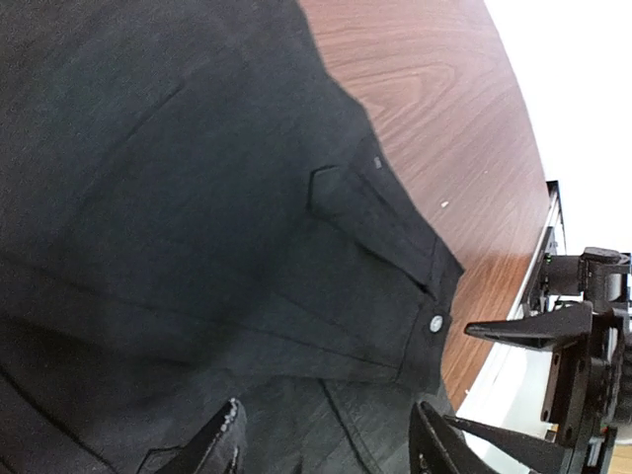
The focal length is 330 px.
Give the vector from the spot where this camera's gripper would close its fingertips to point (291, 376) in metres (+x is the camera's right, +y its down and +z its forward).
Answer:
(-0.017, 0.010, 0.059)

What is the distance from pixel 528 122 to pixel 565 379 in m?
0.436

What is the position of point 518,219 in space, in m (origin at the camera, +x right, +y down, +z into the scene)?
(0.248, -0.035, 0.374)

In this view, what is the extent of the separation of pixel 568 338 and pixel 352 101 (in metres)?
0.191

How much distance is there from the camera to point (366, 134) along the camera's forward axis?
0.188 metres

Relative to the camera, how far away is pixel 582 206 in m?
0.519

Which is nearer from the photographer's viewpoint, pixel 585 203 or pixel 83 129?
pixel 83 129

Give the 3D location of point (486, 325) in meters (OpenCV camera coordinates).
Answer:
(0.100, 0.048, 0.185)

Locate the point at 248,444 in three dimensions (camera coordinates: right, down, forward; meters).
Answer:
(-0.035, 0.092, 0.134)

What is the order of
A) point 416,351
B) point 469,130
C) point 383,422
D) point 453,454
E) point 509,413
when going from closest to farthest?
point 453,454, point 383,422, point 416,351, point 469,130, point 509,413

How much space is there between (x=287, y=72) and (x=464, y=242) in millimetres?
203

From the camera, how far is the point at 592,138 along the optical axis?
1.430 ft

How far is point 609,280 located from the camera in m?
0.324

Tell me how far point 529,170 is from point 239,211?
0.457 metres

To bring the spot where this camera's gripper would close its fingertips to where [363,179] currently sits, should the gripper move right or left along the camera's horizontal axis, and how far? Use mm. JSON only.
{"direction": "right", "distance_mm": 21}

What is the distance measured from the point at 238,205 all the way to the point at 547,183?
641 millimetres

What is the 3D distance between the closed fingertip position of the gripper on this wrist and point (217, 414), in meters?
0.034

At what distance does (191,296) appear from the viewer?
122 millimetres

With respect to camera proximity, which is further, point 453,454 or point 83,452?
point 83,452

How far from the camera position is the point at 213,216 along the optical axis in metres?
0.130

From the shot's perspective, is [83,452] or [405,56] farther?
[405,56]

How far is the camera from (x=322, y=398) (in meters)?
0.164

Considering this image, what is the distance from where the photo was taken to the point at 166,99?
11.4 cm

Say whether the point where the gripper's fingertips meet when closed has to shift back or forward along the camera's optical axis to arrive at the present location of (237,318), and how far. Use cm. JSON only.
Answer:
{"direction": "forward", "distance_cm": 4.2}

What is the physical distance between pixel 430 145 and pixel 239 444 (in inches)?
9.23

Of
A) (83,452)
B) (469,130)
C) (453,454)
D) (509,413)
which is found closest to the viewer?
(453,454)

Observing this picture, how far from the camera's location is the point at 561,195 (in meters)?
0.543
